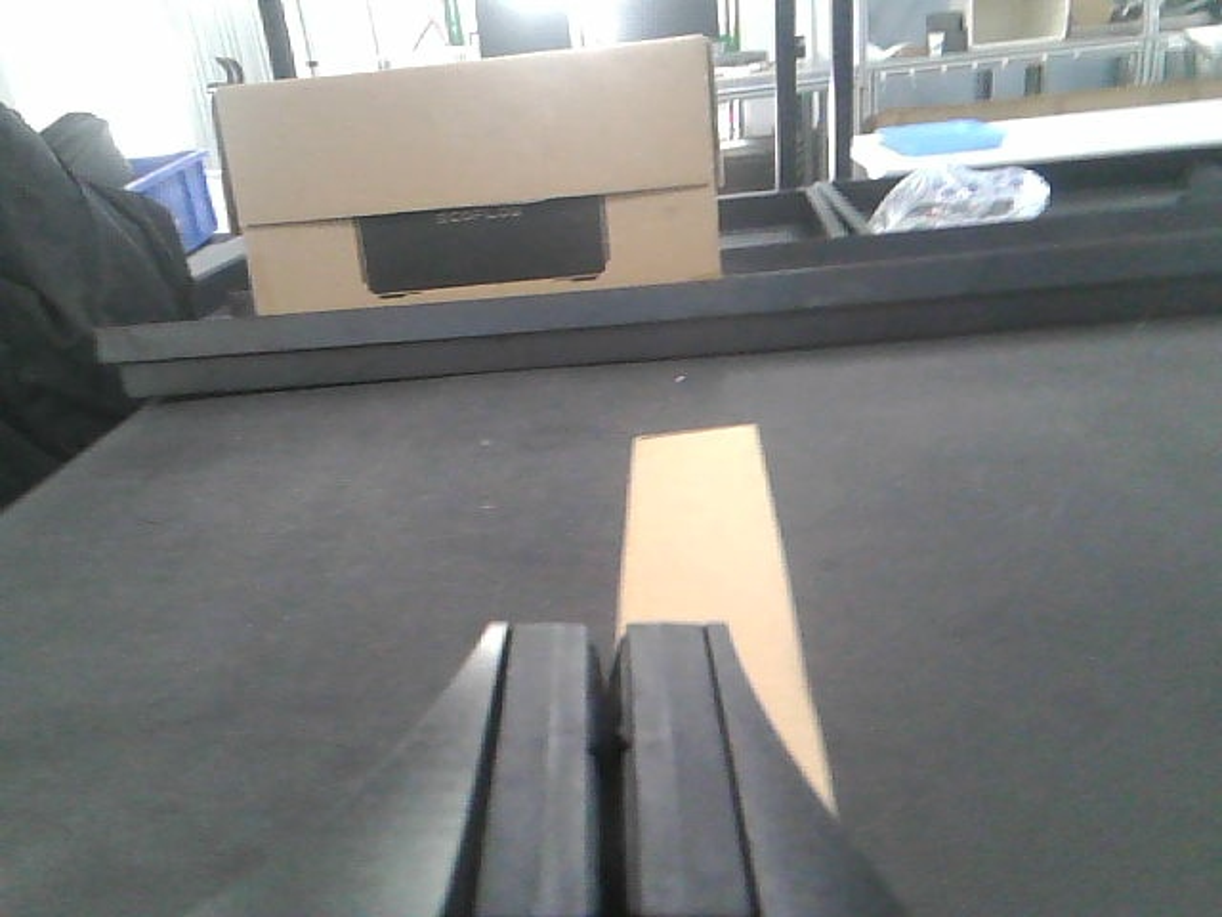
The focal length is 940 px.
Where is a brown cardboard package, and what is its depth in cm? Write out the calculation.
Position in the image: (608, 125)
Edge pixels: (237, 206), (712, 156)
Span in pixels = sqrt((712 - 237)**2 + (206 - 156)**2) = 478 px
Real span ~ 47.0 cm
Depth = focal length * real span / span in pixels = 940 * 47.0 / 478 = 92.4 cm
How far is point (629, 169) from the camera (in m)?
0.91
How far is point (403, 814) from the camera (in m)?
0.08
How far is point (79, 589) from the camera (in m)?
0.67
